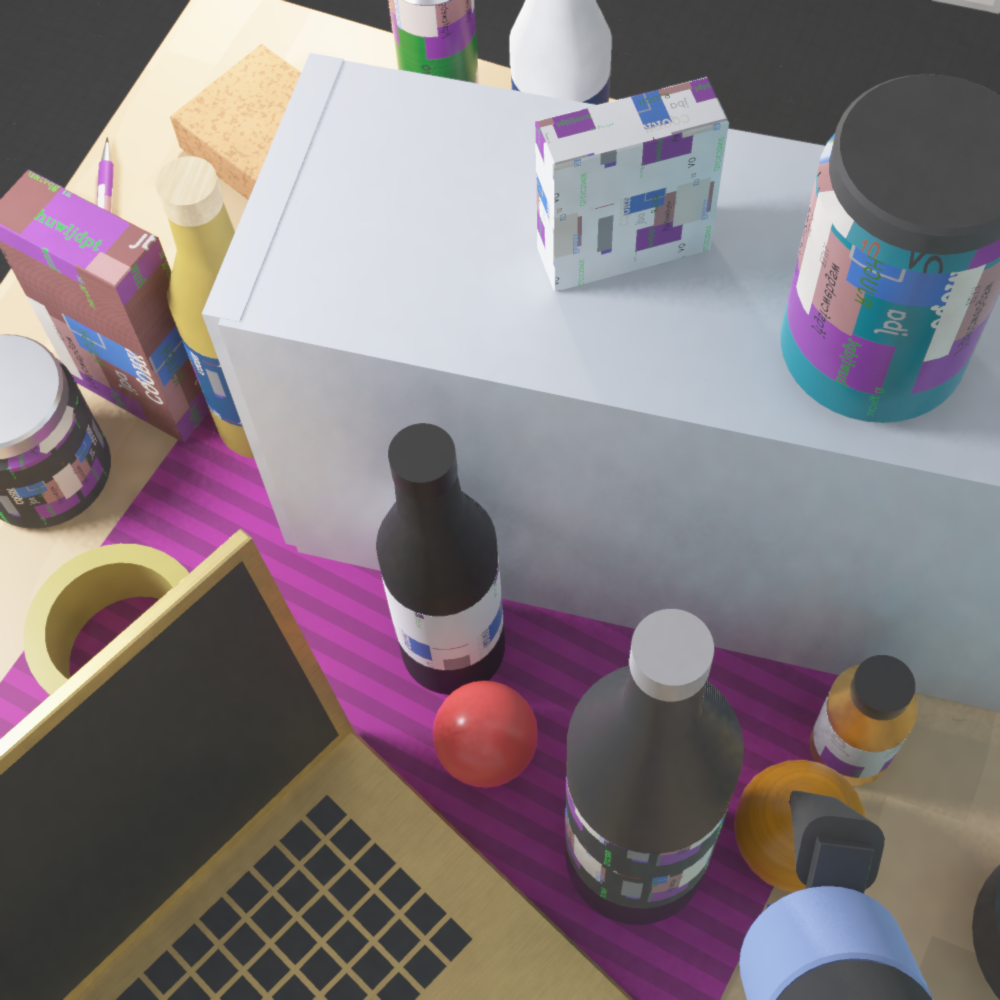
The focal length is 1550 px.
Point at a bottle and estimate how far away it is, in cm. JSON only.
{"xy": [650, 774], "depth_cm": 62.8}
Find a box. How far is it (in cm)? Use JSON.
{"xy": [102, 302], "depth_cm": 83.7}
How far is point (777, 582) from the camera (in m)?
0.791
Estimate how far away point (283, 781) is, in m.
0.832
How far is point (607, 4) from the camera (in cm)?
195.1
